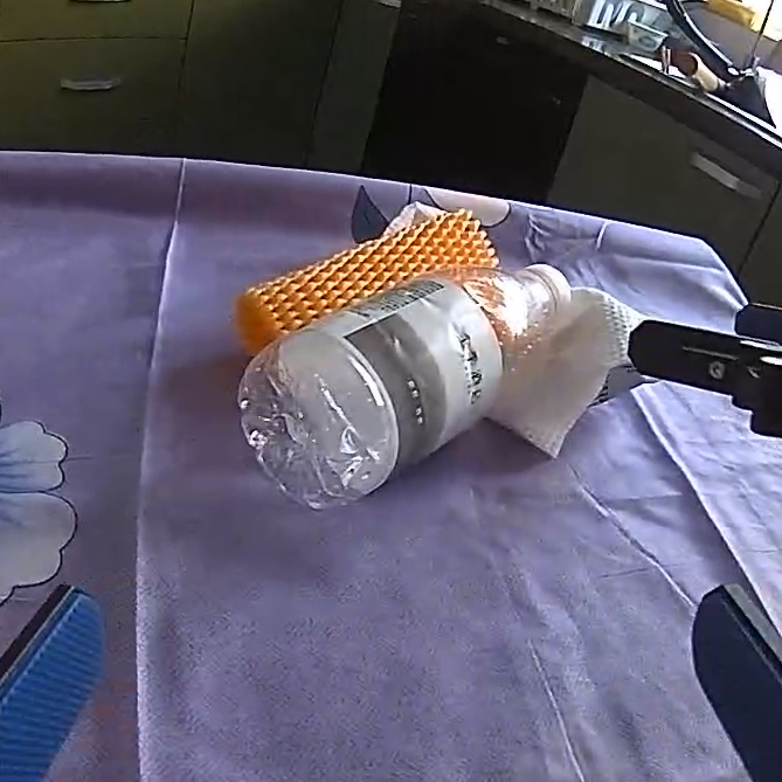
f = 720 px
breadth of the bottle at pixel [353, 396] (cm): 6.2
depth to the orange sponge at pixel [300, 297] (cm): 31.6
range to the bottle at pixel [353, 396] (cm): 24.9
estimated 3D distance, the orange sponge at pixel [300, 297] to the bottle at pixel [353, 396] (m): 0.085
